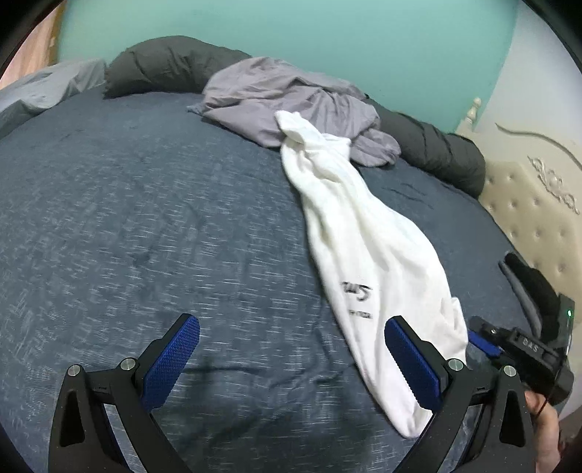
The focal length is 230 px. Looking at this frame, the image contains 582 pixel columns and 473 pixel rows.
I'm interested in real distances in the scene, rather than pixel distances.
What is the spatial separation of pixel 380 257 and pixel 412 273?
40 millimetres

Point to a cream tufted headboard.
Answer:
[537,218]

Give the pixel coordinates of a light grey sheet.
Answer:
(40, 89)

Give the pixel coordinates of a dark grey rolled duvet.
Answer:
(169,64)

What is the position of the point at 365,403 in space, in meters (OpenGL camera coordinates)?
(0.065, -0.142, -0.148)

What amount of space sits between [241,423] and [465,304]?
16.08 inches

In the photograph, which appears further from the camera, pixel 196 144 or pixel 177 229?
pixel 196 144

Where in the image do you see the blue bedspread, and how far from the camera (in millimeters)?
(143, 218), 212 millimeters

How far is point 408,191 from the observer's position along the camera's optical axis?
0.58 meters

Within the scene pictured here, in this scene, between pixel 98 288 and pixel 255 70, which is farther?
pixel 255 70

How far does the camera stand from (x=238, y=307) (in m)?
0.18

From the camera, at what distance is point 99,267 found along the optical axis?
0.15 metres

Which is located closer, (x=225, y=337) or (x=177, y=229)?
(x=225, y=337)

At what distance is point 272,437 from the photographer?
113 millimetres

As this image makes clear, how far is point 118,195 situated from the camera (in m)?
0.22

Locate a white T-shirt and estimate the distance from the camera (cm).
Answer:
(368, 251), 23.2 cm

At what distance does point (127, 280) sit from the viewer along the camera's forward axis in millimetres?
158

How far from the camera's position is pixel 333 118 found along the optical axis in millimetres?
514

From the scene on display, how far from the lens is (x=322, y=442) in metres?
0.12

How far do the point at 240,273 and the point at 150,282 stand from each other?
0.09 m

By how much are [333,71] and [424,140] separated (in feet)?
1.59

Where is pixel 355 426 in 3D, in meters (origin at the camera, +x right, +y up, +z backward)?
(0.053, -0.153, -0.131)
